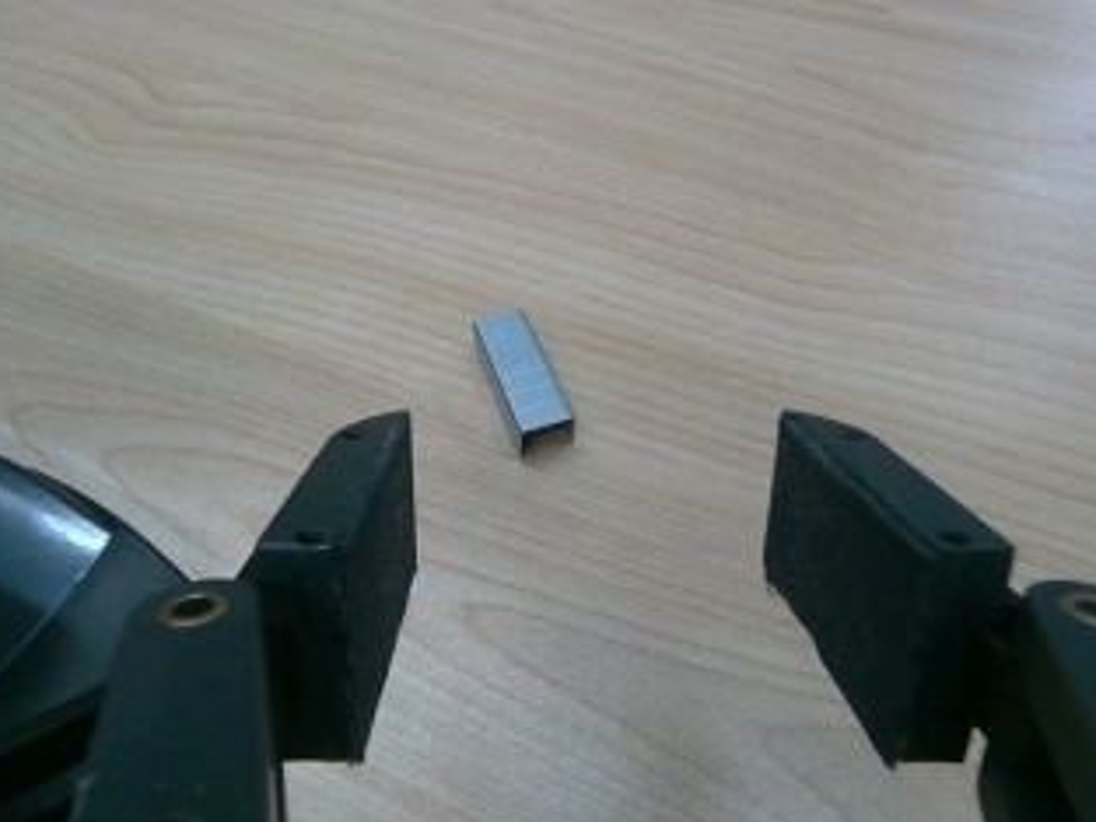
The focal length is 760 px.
how wide would u say the small ribbed silvery block is
(in inches)
0.6 inches
The small ribbed silvery block — depth?
[A] 1.5 inches
[B] 3.2 inches
[C] 6.6 inches
C
